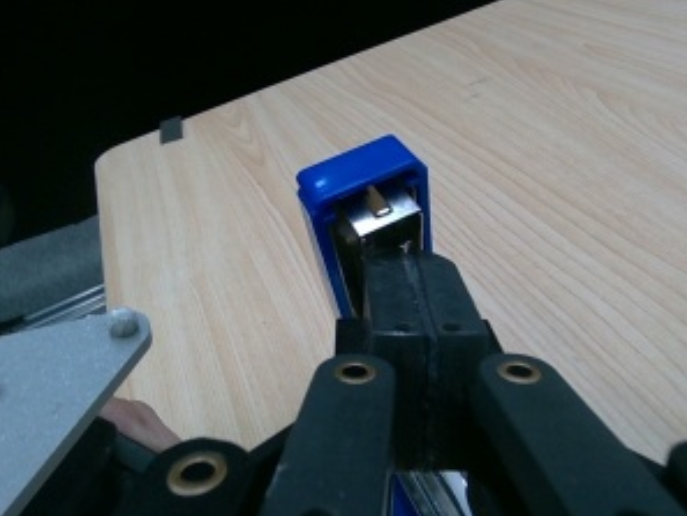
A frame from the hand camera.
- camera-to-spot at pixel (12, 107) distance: 107.3 cm
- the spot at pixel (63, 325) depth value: 7.4 cm
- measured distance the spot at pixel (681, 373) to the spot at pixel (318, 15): 95.9 cm
